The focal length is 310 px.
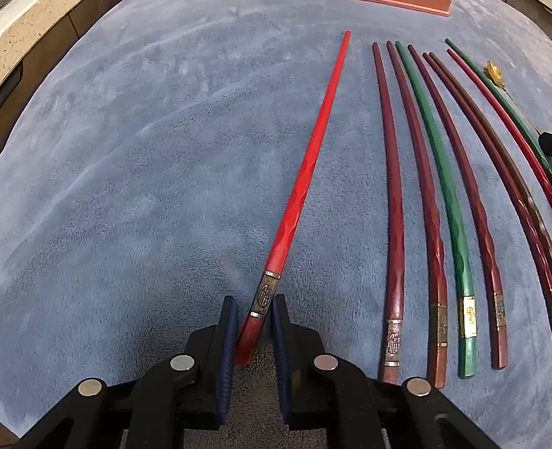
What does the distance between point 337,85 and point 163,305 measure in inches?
6.31

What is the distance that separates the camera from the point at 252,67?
0.594ft

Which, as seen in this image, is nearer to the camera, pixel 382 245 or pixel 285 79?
pixel 382 245

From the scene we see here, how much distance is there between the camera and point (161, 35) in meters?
0.201

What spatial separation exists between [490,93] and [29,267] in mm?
349

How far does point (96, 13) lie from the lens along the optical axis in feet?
0.902

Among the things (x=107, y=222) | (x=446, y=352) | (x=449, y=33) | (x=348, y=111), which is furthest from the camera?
(x=449, y=33)

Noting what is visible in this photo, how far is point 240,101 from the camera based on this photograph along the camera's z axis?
0.167 metres

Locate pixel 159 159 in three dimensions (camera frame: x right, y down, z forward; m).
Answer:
(-0.061, -0.035, 0.149)

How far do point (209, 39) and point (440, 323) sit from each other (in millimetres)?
233

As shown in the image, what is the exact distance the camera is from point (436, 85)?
0.615 ft

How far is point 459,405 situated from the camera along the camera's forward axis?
10.5cm

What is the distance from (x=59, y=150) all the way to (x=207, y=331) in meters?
0.152

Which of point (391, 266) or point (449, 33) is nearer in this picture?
point (391, 266)

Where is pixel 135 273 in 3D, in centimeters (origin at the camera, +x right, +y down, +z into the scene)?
(-6.3, 2.2, 12.5)

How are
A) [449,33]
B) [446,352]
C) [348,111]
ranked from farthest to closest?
1. [449,33]
2. [348,111]
3. [446,352]

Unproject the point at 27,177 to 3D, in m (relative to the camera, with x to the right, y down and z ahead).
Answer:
(-0.156, -0.030, 0.143)

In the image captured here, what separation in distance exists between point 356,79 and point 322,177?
3.36 inches

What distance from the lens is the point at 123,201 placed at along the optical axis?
0.455 ft

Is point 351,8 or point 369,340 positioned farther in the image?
point 351,8

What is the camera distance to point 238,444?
0.098m

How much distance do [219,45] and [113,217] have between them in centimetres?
14.4

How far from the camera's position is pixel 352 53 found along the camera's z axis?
0.193 meters
